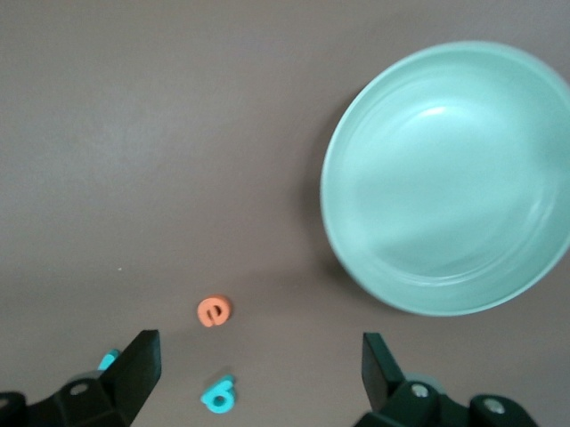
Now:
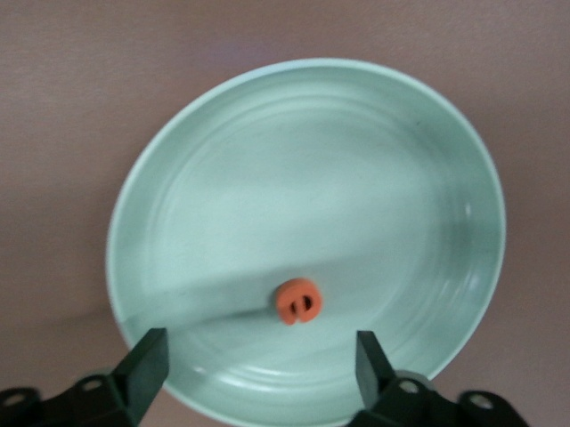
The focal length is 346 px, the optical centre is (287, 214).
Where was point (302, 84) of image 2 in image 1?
[429, 66]
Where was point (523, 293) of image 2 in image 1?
out of view
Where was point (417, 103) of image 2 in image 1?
[507, 67]
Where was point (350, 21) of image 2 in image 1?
[452, 26]
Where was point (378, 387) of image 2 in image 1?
on the gripper
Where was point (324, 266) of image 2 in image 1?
[451, 191]
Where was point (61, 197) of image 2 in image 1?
[278, 159]
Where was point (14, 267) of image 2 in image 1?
[249, 207]
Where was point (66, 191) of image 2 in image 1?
[281, 155]
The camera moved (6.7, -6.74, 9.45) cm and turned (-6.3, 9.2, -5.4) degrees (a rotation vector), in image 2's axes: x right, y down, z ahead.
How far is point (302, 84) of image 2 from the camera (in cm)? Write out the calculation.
In image 1: (429, 66)
Lens distortion: small
Corrected for the turn = (429, 66) rotated by (6.3, -9.2, 5.4) degrees = (388, 40)
Parallax in x = 388 - 302 = 86 px
Pixels from centre = 388 - 287 = 101 px
Depth = (focal length * move right - pixels from centre * move ahead) / parallax = (346 * 6.7 - 101 * 9.45) / 86 = (2318.2 - 954.45) / 86 = 1363.75 / 86 = 15.9 cm
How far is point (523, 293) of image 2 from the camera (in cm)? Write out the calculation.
In image 1: out of view, so can't triangulate
Depth by eye ≈ 22.2 cm
